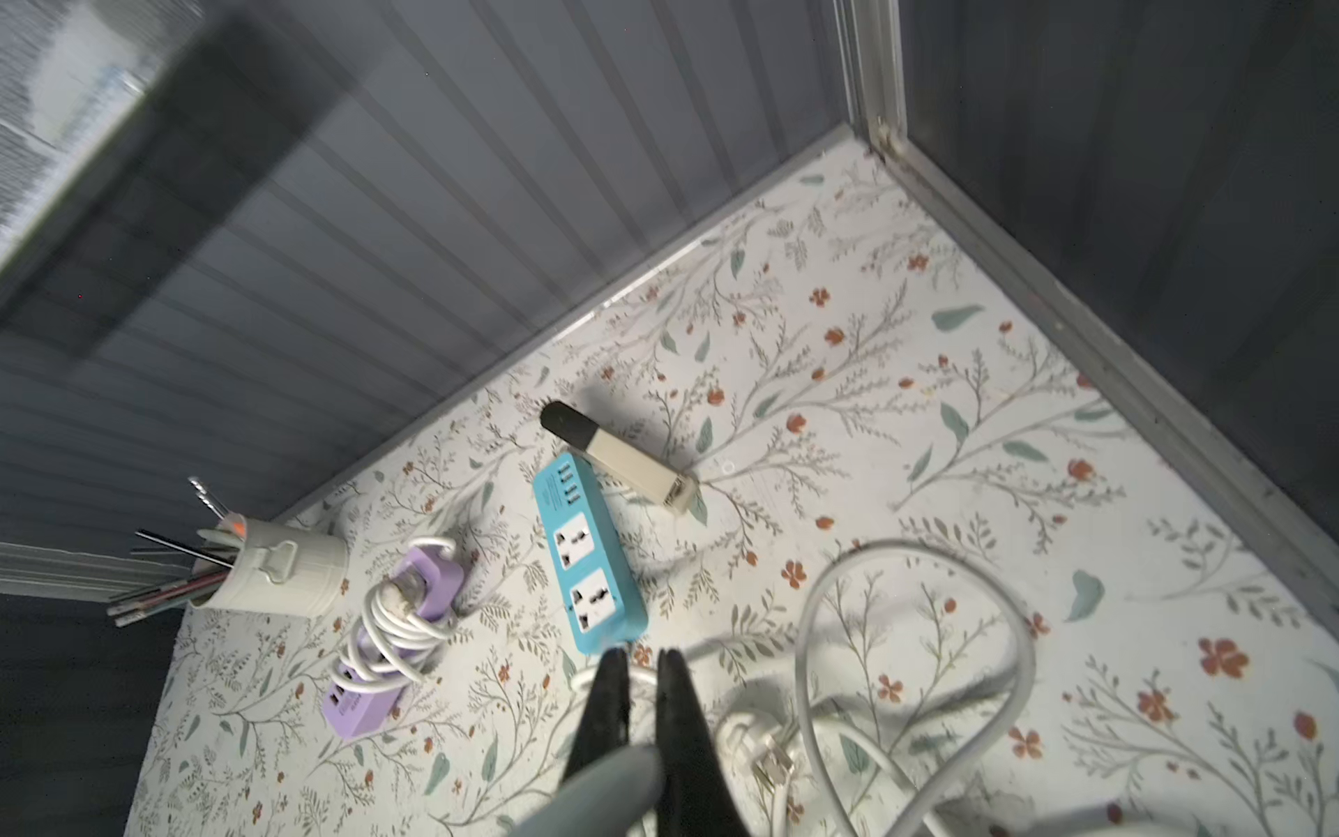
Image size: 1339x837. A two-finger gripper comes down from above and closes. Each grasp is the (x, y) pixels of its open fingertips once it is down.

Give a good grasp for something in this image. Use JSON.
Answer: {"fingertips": [[603, 483], [633, 430]]}

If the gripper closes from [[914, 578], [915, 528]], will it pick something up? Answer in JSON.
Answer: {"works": true}

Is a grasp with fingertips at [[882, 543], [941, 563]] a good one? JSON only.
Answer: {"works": false, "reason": "too_narrow"}

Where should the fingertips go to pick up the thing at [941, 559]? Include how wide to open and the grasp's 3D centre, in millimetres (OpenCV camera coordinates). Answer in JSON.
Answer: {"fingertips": [[905, 527], [906, 578]], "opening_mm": 29, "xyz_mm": [162, 83, 296]}

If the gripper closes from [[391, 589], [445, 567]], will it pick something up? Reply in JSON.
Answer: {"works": true}

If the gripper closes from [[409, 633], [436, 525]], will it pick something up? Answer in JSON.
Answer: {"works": true}

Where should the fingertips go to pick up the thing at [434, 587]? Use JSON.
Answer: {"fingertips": [[416, 638], [423, 532]]}

